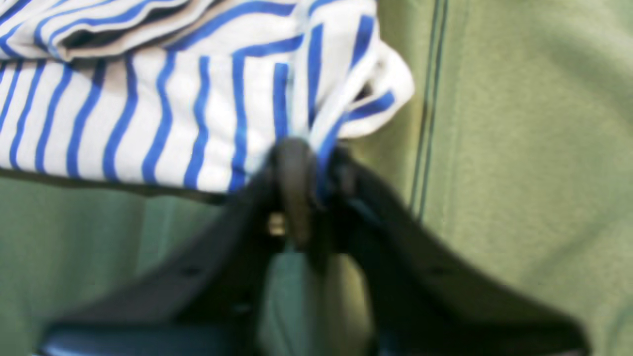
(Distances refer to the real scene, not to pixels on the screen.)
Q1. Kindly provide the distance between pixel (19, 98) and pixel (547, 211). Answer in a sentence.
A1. The distance from pixel (19, 98) to pixel (547, 211) is 24.7 cm.

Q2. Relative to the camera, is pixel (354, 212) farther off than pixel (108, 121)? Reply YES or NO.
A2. NO.

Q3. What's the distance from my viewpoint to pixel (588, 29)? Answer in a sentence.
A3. The camera depth at pixel (588, 29) is 11.8 cm.

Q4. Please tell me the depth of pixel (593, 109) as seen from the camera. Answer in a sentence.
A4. Measured from the camera, pixel (593, 109) is 11.5 cm away.

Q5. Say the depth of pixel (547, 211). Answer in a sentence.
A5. Looking through the camera, pixel (547, 211) is about 11.3 cm away.

